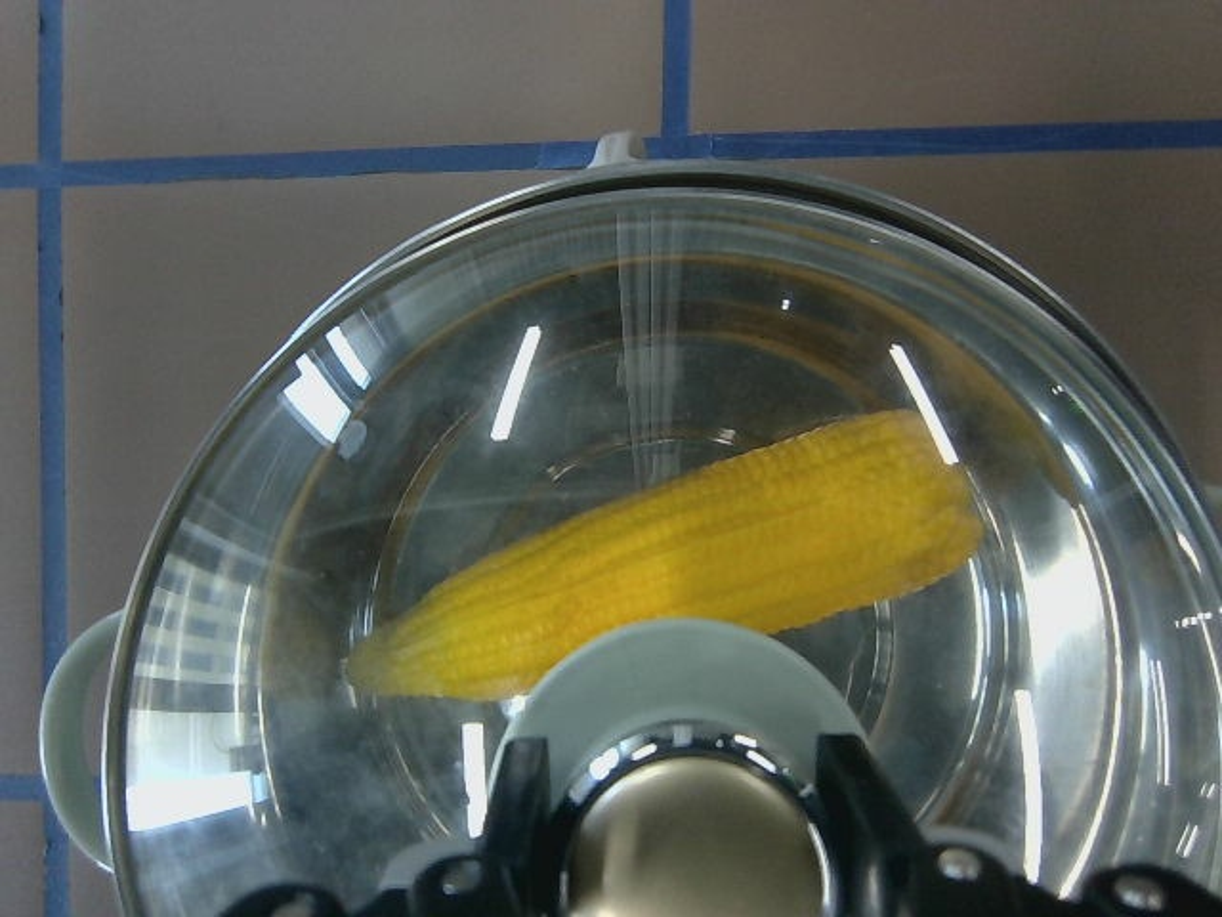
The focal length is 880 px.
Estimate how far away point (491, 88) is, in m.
0.329
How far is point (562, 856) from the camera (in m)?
0.133
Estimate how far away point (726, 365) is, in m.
0.240
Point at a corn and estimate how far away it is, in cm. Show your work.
Position in the image: (688, 554)
Endpoints: (352, 681), (964, 477)
Span in pixels = sqrt((964 - 352)**2 + (681 - 477)**2) = 645 px
Physical span ~ 17.5 cm
Distance = focal length * physical span / span in pixels = 880 * 17.5 / 645 = 23.9 cm
